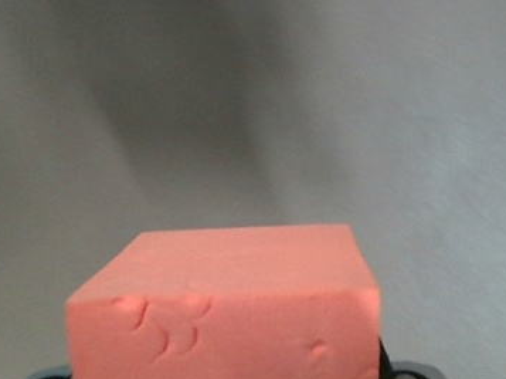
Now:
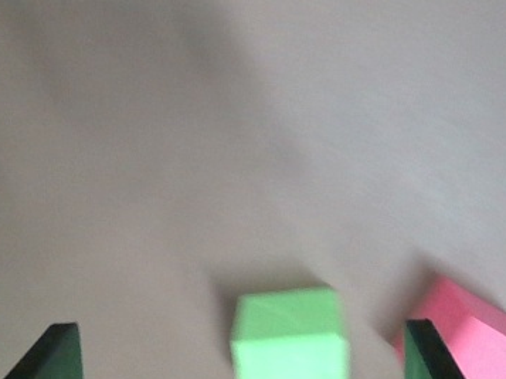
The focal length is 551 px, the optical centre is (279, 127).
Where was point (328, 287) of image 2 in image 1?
out of view
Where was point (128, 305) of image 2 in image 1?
out of view
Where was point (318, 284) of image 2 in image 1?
out of view
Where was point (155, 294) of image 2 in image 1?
out of view
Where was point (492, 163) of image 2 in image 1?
out of view
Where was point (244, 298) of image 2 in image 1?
out of view
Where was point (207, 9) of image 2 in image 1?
[285, 192]
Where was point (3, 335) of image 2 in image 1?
out of view
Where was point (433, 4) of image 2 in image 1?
out of view
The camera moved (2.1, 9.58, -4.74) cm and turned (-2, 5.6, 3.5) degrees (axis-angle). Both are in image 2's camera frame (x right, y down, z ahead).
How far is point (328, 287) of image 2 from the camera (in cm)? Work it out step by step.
In image 1: out of view, so can't triangulate
Depth by eye ≈ 35.9 cm
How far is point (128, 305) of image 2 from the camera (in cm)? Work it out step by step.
In image 1: out of view, so can't triangulate
Depth by eye ≈ 36.0 cm
